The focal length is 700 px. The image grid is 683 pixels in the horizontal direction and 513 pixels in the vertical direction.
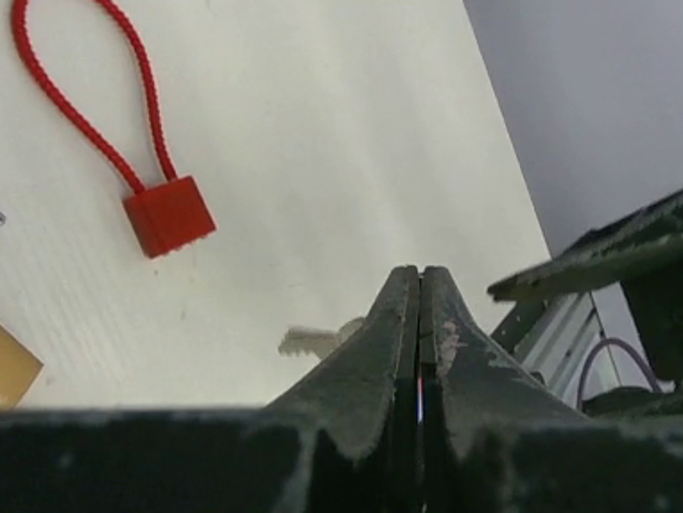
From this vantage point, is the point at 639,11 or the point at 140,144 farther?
the point at 639,11

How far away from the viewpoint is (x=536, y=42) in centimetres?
73.3

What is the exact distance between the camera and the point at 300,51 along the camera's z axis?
18.35 inches

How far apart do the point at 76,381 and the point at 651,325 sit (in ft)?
0.75

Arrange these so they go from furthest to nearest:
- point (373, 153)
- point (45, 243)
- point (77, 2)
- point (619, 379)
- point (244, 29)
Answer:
point (619, 379) > point (373, 153) > point (244, 29) > point (77, 2) > point (45, 243)

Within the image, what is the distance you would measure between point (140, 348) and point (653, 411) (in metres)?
0.23

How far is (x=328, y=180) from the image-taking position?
18.31 inches

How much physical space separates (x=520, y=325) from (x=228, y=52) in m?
0.39

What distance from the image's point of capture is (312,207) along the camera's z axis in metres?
0.45

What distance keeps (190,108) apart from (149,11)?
54mm

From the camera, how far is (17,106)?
0.31 m

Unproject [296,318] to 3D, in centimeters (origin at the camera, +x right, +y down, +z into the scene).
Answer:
(-2.5, 3.5, 41.7)

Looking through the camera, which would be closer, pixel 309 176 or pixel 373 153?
pixel 309 176

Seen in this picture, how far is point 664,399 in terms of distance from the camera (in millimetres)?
194

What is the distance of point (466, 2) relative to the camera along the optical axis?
0.76m

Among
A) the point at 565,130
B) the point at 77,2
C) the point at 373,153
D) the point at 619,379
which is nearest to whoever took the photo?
the point at 77,2

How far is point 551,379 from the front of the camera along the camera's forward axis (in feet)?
2.23

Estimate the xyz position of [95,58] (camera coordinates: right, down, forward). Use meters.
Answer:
(-0.116, -0.095, 0.341)

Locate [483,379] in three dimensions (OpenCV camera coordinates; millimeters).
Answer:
(18, 15, 87)

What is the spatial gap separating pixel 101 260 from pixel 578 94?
0.57 metres

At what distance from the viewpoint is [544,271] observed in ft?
0.64

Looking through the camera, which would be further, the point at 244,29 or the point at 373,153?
the point at 373,153

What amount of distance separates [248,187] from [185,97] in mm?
60
